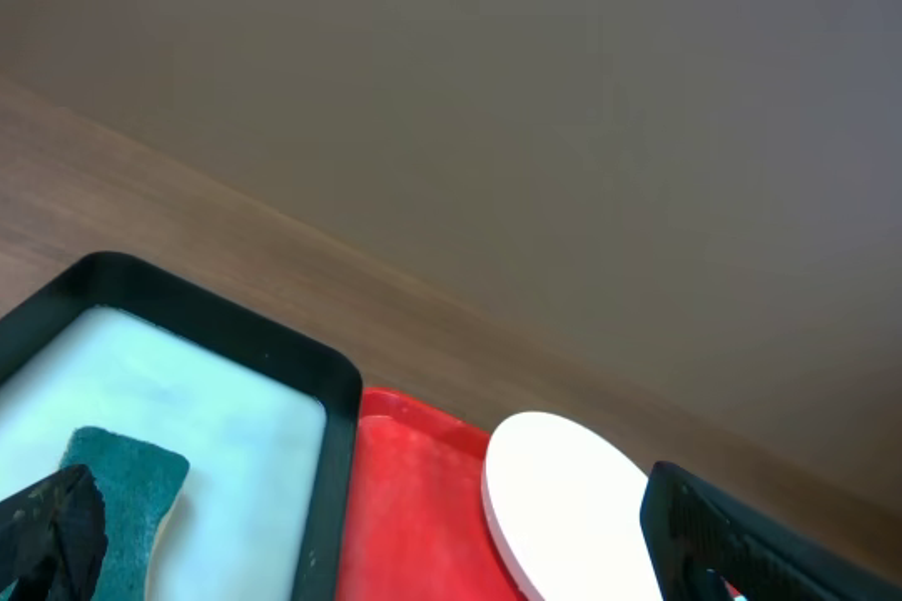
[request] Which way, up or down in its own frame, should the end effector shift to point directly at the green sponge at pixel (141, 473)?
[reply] down
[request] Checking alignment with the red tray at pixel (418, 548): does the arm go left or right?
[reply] right
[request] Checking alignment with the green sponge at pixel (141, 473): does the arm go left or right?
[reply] left
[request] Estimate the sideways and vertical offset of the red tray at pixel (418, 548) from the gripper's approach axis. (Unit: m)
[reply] right by 0.027 m, down by 0.196 m
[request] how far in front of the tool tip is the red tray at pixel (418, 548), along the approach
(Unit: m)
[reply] 0.149 m
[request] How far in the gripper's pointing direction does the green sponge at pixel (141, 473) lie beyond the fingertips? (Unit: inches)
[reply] 4.3 in
